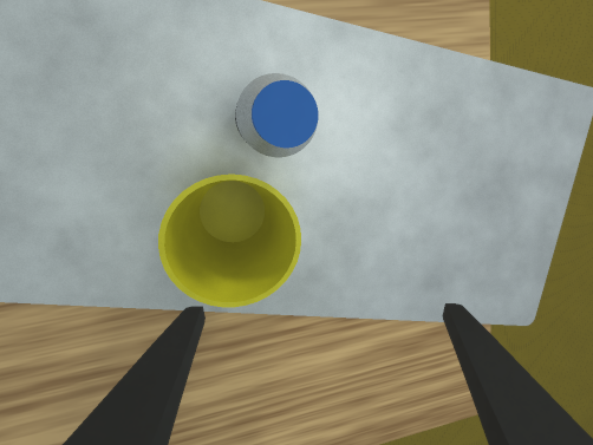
Seen from the camera, of the cup located at <229, 241> and the bottle located at <277, 115> the further one is the cup.
Between the point at <321, 357> and the cup located at <229, 241>, the distance is 5.2 inches.
The range from the camera to the point at <363, 315> is 12.9 inches.
In this image, the depth of the point at <506, 260> is roughly 13.3 inches.
